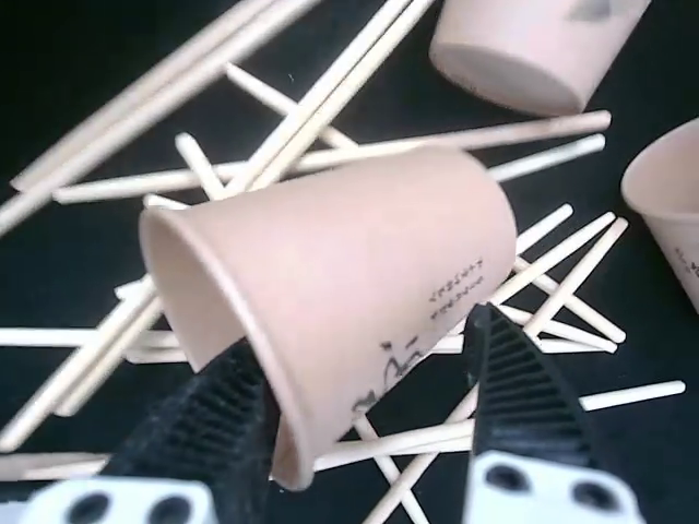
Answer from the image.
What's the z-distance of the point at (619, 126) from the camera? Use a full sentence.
Along the camera's viewing axis, the point at (619, 126) is 20.5 cm out.
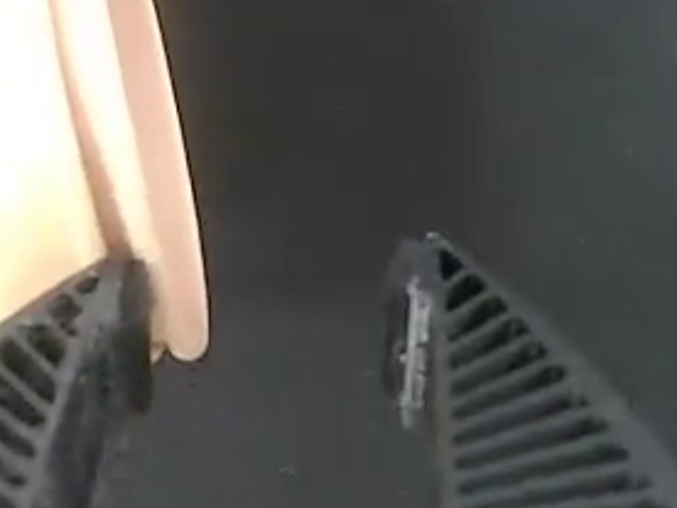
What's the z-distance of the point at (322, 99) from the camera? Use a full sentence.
Along the camera's viewing axis, the point at (322, 99) is 19.0 cm out.
